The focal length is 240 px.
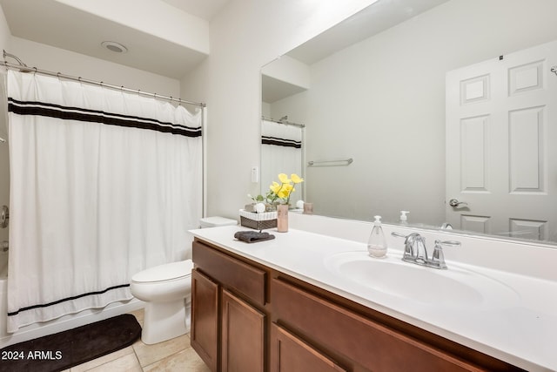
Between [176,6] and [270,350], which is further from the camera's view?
[176,6]

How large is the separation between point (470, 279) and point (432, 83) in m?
0.79

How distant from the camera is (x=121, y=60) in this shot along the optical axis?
2508 mm

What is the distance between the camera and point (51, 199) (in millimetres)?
1797

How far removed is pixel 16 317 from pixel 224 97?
221cm

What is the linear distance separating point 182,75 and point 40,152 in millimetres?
1664

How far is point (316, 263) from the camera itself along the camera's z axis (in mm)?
917

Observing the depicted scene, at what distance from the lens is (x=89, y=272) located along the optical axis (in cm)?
194

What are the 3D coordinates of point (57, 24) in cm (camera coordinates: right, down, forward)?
(-177, -128, 194)

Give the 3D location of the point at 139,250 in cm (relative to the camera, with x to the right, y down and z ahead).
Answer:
(-123, 57, 217)

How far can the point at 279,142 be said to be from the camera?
1.77 meters

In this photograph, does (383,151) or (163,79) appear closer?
(383,151)

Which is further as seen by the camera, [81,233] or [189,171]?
[189,171]

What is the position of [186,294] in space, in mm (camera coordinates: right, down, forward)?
(-666, 783, 1771)

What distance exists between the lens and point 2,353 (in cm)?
158

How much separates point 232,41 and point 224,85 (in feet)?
1.23

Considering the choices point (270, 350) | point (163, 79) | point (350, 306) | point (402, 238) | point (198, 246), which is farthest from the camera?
point (163, 79)

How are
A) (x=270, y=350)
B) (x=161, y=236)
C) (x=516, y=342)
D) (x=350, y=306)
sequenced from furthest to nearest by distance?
1. (x=161, y=236)
2. (x=270, y=350)
3. (x=350, y=306)
4. (x=516, y=342)

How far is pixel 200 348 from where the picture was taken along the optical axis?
4.49 feet

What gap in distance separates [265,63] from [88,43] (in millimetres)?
1691

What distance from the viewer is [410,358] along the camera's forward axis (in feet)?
1.77

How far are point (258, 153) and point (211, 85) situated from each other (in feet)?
3.48

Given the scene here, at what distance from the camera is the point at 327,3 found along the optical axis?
141cm
